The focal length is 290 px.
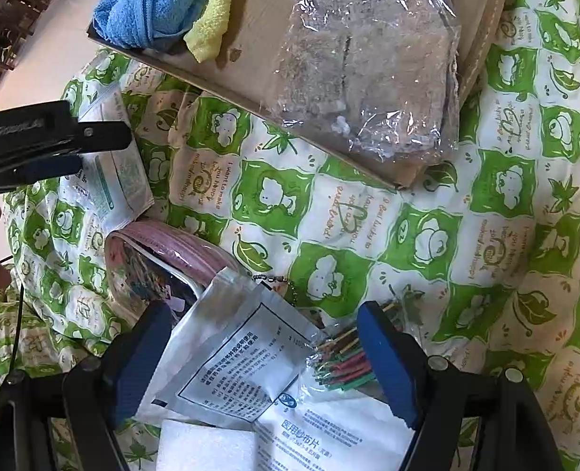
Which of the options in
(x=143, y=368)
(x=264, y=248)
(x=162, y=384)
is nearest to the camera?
(x=143, y=368)

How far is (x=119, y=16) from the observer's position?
0.460ft

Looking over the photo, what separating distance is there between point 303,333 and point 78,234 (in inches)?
8.80

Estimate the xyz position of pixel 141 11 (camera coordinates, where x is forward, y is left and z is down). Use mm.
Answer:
(142, 103, -161)

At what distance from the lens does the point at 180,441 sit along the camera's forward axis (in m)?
0.150

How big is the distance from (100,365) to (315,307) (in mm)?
129

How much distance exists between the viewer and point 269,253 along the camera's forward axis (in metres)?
0.187

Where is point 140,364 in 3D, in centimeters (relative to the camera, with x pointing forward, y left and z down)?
(7.9, 4.8, 4.3)

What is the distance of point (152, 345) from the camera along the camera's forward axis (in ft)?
0.290

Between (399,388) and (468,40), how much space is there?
0.624 ft

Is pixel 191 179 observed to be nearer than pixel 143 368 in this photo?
No

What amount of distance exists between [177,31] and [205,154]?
10.3cm

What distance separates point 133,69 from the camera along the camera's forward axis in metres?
0.213

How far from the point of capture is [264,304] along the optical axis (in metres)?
0.142

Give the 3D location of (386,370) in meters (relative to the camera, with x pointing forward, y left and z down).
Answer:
(0.081, -0.031, 0.042)

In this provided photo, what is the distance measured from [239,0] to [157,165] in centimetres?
15.2

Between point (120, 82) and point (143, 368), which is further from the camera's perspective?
point (120, 82)

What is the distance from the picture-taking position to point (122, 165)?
0.660 feet

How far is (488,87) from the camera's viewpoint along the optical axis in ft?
0.436

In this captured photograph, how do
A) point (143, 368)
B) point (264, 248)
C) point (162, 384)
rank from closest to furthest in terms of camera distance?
point (143, 368)
point (162, 384)
point (264, 248)

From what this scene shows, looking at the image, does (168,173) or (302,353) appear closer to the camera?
(302,353)

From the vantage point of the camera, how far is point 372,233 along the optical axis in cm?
16.7
